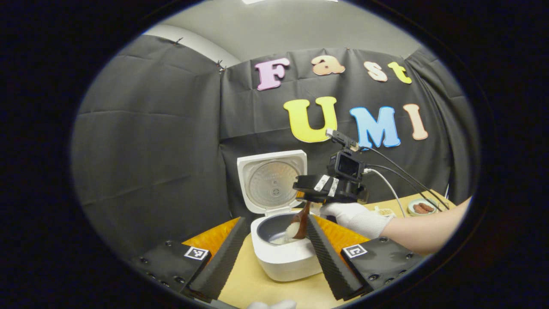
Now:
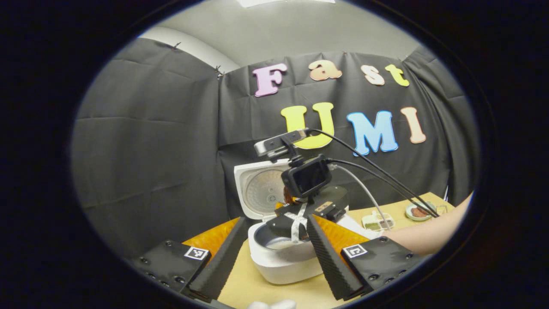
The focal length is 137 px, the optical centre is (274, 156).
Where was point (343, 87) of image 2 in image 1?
[346, 82]
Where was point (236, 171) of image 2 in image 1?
[239, 163]
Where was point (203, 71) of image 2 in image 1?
[205, 65]
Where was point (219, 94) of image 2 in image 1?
[221, 87]
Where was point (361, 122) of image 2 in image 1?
[364, 117]
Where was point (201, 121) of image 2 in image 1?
[202, 114]
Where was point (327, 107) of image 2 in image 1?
[330, 102]
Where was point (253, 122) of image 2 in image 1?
[256, 115]
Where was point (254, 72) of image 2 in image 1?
[257, 66]
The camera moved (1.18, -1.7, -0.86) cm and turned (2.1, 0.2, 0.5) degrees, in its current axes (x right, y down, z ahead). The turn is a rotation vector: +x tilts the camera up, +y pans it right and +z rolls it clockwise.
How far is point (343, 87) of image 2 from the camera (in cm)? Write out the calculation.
Same point in image 1: (346, 82)
Lens distortion: too large to triangulate
Depth ≈ 82.9 cm
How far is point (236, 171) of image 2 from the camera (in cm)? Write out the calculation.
Same point in image 1: (239, 163)
Lens distortion: small
With the camera's turn undone = (239, 163) rotated by (-2.1, -0.2, -0.5) degrees = (238, 168)
Parallax in y = 168 - 171 = -3 px, too small to triangulate
Depth ≈ 45.6 cm
